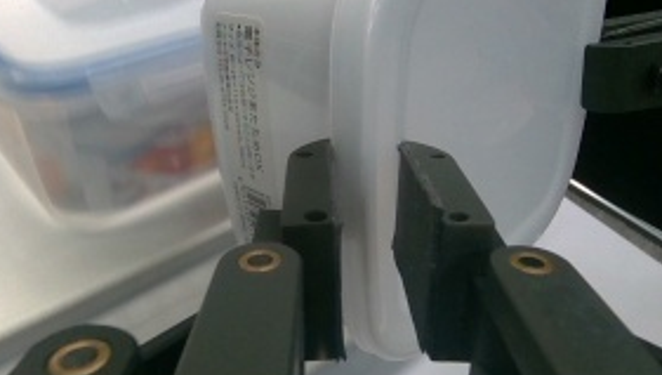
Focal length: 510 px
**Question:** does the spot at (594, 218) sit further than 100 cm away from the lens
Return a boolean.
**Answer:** false

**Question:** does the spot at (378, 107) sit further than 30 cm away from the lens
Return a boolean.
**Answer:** false

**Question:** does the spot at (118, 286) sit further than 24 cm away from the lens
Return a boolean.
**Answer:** false

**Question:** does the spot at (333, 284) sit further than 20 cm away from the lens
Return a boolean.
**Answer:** false

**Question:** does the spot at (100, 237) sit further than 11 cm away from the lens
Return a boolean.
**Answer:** true

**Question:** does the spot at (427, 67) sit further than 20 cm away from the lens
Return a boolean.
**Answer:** false

